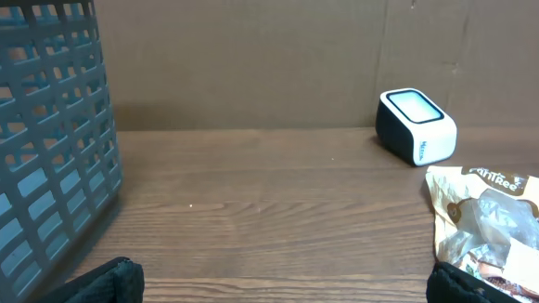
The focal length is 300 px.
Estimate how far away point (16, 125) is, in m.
0.227
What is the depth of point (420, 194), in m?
0.413
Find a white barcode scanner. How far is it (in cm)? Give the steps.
Location: (416, 128)
Opposite edges: (381, 99), (446, 157)
Span in the image = √((446 - 381)² + (157 - 99)²) = 87 px
Actual span ≈ 14.3 cm
Distance from the camera = focal length · actual span / span in the image = 300 · 14.3 / 87 = 49.3 cm
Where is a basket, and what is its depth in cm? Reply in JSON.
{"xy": [53, 172], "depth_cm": 25.5}
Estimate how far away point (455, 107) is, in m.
0.599
